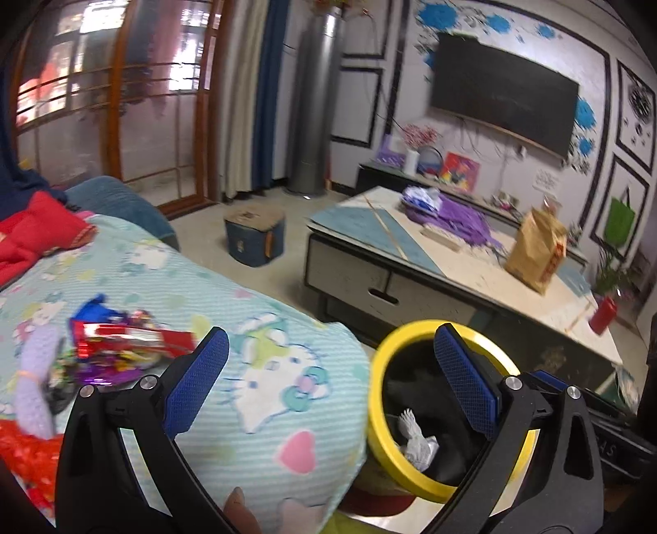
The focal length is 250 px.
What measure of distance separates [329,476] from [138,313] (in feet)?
0.83

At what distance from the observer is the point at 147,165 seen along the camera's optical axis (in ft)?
4.63

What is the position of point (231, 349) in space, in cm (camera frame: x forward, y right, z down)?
(22.2, -9.3, 8.4)

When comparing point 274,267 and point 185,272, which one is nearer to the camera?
point 185,272

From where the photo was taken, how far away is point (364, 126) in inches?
82.36

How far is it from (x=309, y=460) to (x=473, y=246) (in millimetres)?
941

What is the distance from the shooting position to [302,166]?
2.19m

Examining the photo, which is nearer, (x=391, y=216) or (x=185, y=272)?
(x=185, y=272)

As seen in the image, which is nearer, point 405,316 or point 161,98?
point 405,316

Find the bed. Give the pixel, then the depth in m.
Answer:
(263,329), 0.247 m

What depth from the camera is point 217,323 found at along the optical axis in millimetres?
245

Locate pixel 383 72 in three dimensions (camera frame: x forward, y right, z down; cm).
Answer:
(176.8, 49.9, -169.7)

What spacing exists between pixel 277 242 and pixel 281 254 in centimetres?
9.9

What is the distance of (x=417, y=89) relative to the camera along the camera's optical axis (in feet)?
5.57

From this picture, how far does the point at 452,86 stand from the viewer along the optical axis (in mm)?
1471

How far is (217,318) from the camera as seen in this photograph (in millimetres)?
250

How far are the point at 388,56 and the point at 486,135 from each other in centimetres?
111.0

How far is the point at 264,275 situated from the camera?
1.25 meters
